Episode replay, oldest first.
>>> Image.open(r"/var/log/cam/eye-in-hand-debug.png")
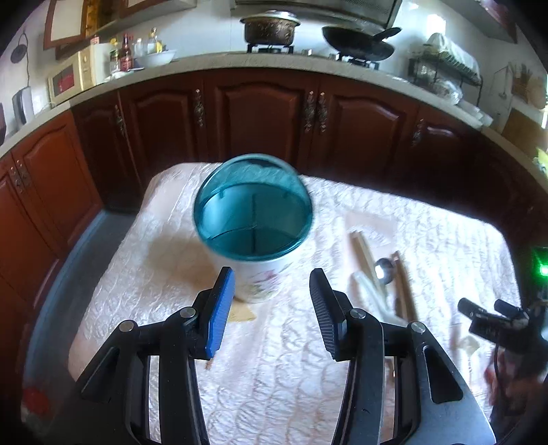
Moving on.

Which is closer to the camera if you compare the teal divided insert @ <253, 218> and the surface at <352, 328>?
The surface at <352, 328>
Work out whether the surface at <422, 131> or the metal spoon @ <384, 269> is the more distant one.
The surface at <422, 131>
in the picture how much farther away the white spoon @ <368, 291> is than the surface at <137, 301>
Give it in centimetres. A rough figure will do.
4cm
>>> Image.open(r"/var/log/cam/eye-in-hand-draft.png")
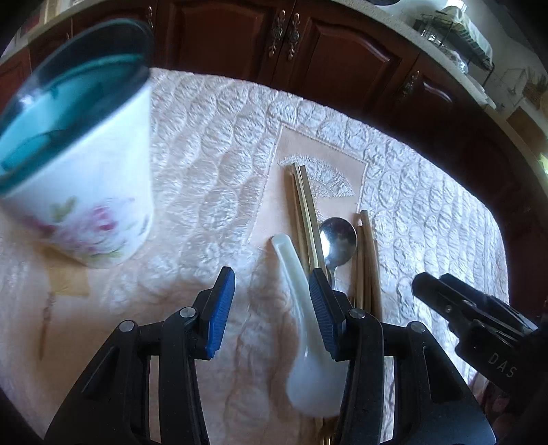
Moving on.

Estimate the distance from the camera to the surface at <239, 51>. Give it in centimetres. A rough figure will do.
45cm
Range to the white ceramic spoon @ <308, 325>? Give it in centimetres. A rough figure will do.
13cm
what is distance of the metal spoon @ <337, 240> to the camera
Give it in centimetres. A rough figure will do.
16cm
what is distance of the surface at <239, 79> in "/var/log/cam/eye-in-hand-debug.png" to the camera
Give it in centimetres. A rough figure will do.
58cm
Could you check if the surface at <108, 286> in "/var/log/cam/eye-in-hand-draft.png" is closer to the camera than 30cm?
Yes
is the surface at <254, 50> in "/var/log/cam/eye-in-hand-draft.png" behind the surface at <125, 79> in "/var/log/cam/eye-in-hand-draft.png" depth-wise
Yes
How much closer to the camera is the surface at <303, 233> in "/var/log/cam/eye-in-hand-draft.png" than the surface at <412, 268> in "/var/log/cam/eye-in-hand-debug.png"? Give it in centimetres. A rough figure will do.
12cm
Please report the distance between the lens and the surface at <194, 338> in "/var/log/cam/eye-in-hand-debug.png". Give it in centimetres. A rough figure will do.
7cm
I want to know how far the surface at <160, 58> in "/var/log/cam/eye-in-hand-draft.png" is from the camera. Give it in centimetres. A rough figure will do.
44cm
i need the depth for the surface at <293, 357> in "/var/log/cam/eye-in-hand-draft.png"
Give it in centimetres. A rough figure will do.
12cm
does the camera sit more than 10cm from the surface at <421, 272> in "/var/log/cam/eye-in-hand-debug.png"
Yes
